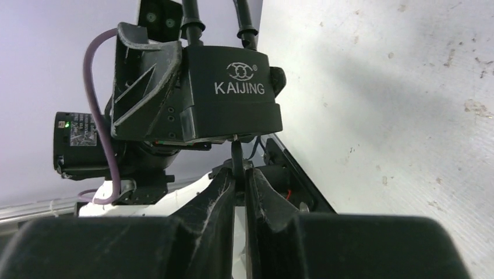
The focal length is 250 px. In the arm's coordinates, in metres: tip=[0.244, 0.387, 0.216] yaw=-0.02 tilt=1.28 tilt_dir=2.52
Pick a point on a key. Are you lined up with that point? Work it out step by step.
Key: pixel (236, 152)
Spot straight below the gripper: (464, 136)
Error right in the picture: about 0.009 m (as if seen from straight overhead; perspective puts the point's pixel left of the landing spot)
Error up in the picture: about 0.015 m (as if seen from straight overhead; perspective puts the point's pixel below the landing spot)
Picture right, in the arm's axes = (cos(yaw), sin(yaw)) = (cos(-0.02), sin(-0.02)) = (1.000, -0.020)
Picture up, in the arm's axes = (-sin(yaw), cos(yaw)) = (0.020, 1.000)
Move = error right * picture right + error up * picture up = 0.009 * (1.000, -0.020) + 0.015 * (0.020, 1.000) = (0.009, 0.015) m
Goal = tip + move = (0.244, 0.387) + (0.009, 0.015) = (0.253, 0.402) m
Distance to move = sqrt(0.009^2 + 0.015^2) = 0.017 m
Lined up (within 0.02 m)? 0.017 < 0.02, so yes
